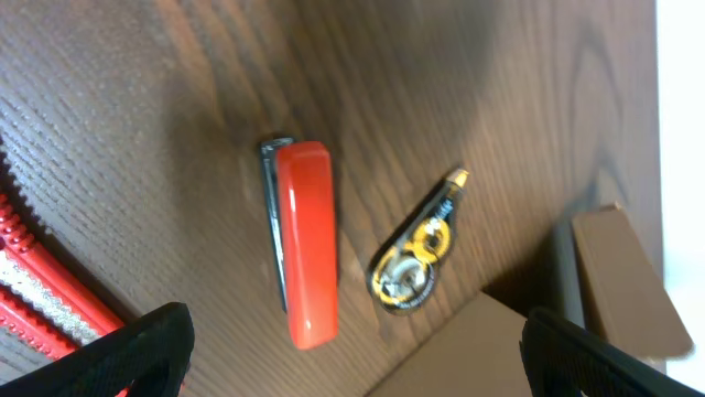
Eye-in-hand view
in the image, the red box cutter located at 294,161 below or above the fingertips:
above
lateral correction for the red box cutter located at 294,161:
left
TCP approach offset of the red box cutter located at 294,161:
6 cm
